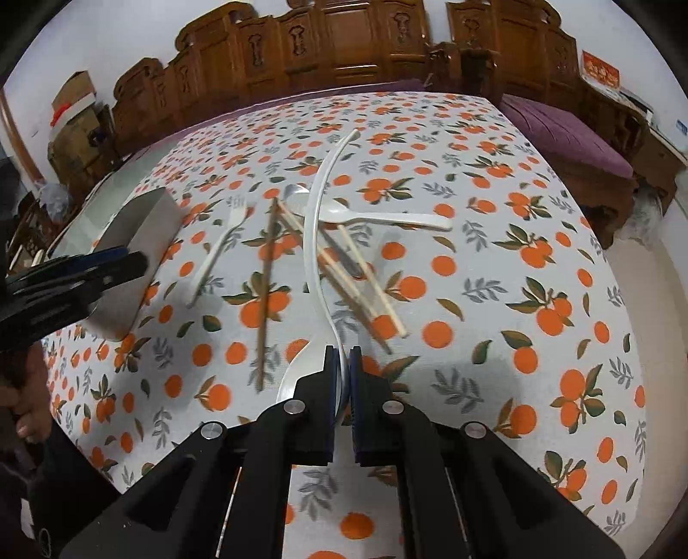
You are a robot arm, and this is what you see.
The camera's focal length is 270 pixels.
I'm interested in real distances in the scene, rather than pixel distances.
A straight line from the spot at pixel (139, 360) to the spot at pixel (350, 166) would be 330 millimetres long.
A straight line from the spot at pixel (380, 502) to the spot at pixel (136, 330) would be 282 millimetres long.
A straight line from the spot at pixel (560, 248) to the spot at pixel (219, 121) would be 1369 millimetres long.
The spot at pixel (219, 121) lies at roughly 985 millimetres from the camera.
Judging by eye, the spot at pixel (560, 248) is 195 millimetres from the camera.
